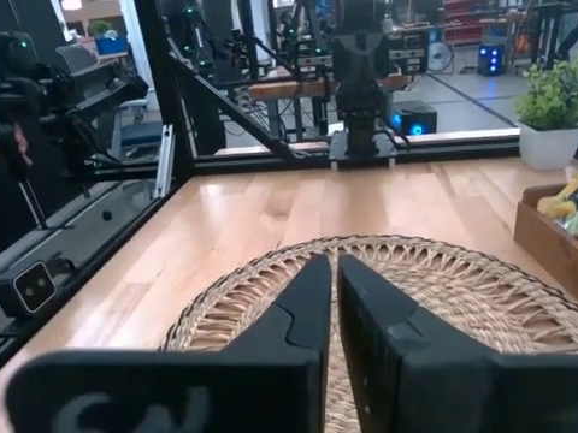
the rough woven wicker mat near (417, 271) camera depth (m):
0.420
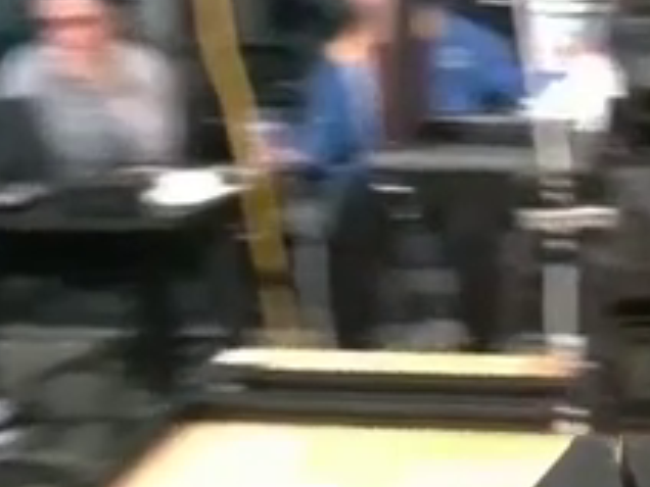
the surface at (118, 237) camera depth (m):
2.354
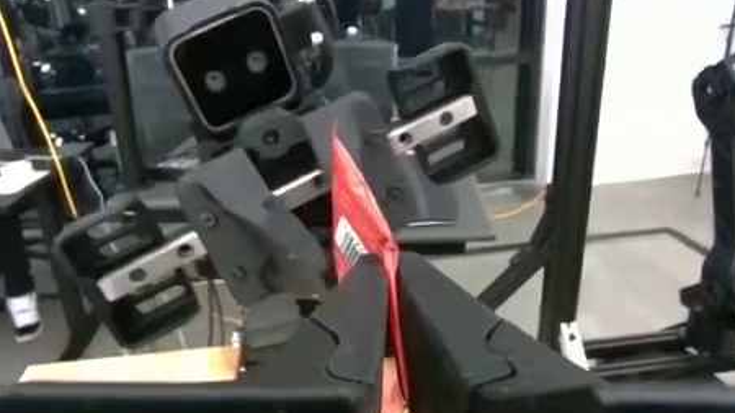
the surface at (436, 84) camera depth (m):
0.235
